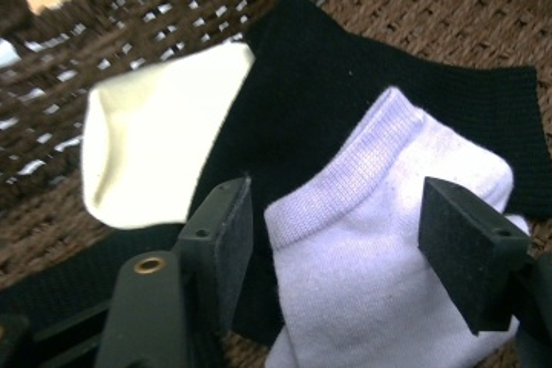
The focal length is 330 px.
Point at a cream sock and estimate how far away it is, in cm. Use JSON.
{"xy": [154, 154], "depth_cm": 14.3}
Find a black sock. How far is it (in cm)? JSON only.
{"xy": [322, 98], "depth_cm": 12.3}
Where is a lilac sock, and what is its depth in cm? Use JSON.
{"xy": [361, 269], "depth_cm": 11.1}
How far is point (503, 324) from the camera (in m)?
0.07
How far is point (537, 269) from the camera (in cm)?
6.3
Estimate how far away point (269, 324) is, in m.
0.12
